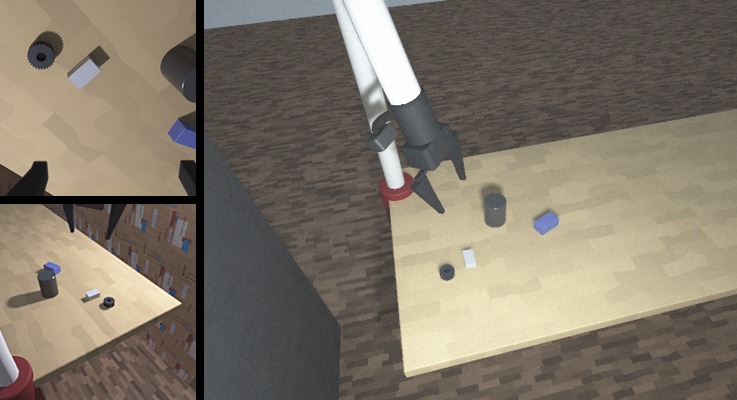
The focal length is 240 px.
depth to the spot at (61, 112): 13 in
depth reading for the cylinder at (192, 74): 10 in
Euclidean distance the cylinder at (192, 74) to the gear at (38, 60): 7 in
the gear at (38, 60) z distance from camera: 11 in
